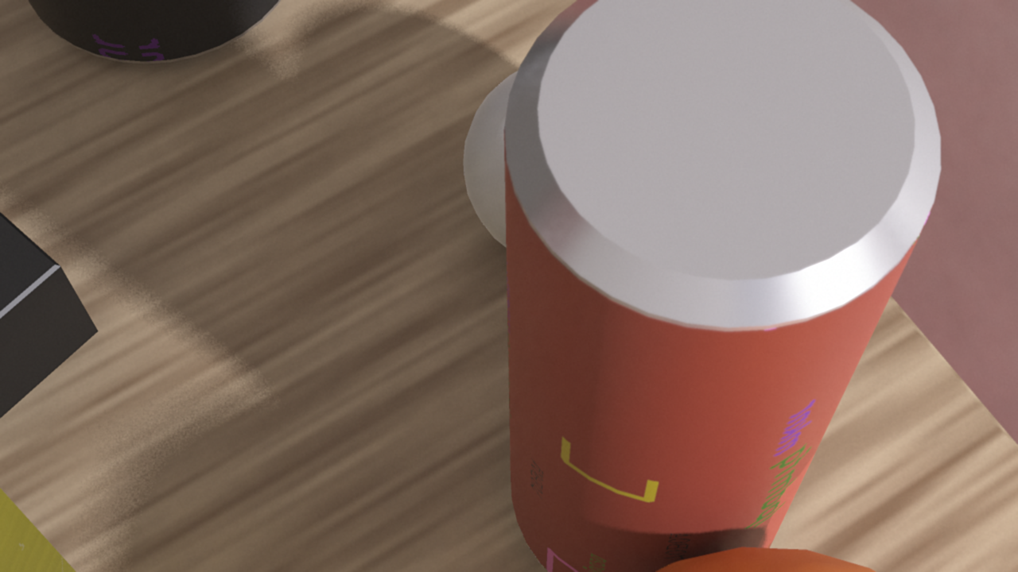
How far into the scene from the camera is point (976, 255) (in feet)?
2.506

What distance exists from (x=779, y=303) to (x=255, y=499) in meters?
0.157

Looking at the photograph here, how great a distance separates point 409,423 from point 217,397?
0.131 ft

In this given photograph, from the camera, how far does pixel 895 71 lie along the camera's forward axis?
0.605 feet

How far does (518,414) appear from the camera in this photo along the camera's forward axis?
243 mm

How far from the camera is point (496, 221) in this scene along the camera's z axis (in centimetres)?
30.1

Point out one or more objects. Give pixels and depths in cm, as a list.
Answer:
- can (697, 262): 17.3 cm

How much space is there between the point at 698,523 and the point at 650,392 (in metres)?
0.051

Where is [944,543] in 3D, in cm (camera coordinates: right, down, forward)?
(8.5, 5.0, 29.6)

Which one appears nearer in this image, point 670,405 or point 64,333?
point 670,405

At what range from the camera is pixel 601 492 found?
232 mm

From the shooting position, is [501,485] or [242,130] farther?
[242,130]

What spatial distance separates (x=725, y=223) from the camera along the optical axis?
0.175m

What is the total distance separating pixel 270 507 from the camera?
11.82 inches

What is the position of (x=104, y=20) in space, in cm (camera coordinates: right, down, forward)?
(-8.8, -5.8, 33.0)

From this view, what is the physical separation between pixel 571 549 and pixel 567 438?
0.161ft

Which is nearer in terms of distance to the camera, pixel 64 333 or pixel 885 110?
pixel 885 110

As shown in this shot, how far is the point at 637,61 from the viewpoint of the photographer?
7.30 inches
